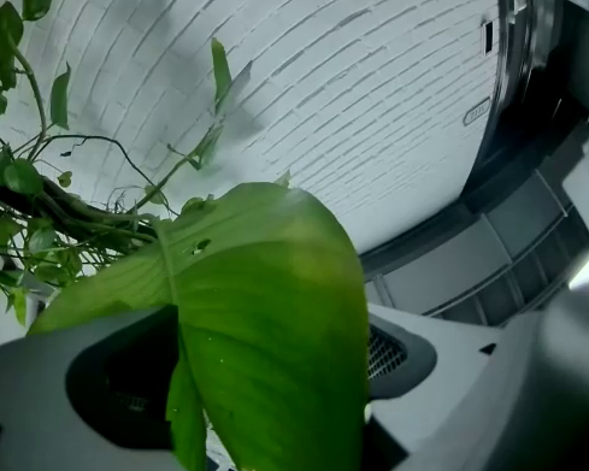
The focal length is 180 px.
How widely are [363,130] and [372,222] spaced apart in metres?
1.031

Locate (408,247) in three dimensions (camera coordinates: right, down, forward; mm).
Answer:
(1433, 170, 2171)

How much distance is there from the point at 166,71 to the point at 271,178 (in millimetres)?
571

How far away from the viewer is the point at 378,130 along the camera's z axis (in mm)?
713

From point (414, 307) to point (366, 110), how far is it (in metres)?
1.885

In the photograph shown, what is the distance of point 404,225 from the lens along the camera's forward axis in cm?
198.6

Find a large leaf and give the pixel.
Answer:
[265, 321]

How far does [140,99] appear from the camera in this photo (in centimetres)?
31.9

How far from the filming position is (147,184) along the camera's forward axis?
580mm

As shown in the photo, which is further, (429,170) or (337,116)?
(429,170)

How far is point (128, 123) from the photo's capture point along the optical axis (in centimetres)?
35.7

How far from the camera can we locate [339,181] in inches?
37.30

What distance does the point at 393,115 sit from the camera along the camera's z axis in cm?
65.6

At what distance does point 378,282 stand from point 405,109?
1731 mm

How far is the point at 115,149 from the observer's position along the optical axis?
15.80 inches

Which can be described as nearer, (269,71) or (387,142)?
(269,71)

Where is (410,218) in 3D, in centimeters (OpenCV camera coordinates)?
(124.4, -15.7, 184.2)

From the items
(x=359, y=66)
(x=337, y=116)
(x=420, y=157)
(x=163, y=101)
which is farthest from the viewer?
(x=420, y=157)
